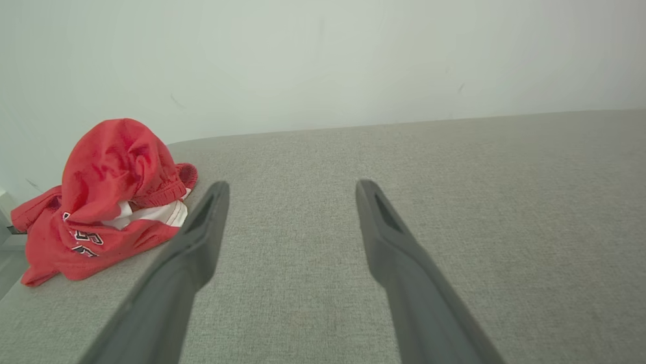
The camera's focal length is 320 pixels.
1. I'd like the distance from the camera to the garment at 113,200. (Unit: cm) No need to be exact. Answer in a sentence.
The depth is 25 cm.
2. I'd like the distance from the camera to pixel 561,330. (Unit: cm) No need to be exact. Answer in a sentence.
The depth is 23 cm.
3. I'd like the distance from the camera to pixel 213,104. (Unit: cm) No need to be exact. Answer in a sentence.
The depth is 66 cm.
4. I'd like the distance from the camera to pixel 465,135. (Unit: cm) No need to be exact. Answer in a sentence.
The depth is 45 cm.
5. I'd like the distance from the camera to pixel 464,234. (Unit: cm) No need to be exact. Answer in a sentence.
The depth is 29 cm.
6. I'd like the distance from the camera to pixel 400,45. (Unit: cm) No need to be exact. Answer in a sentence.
The depth is 61 cm.
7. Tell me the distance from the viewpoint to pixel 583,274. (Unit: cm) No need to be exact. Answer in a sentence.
The depth is 26 cm.
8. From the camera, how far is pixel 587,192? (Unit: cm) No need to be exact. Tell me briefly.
About 33 cm.
